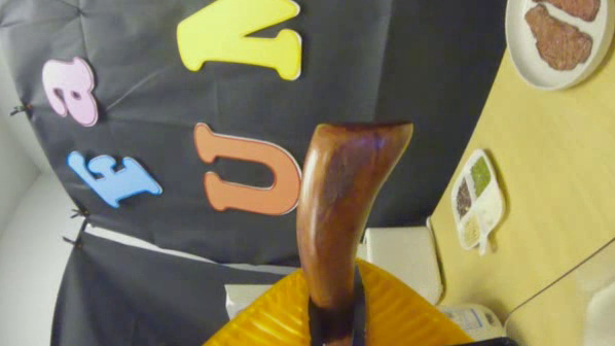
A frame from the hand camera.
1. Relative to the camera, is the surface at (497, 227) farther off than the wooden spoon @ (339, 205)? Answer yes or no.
Yes.
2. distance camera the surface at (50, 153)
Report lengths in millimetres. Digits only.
930
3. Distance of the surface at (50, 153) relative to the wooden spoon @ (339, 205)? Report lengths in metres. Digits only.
1.256
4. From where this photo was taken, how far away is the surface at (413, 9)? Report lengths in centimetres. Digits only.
50.1
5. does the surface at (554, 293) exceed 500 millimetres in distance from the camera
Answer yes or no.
No.
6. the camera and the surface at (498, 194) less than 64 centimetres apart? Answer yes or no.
Yes.
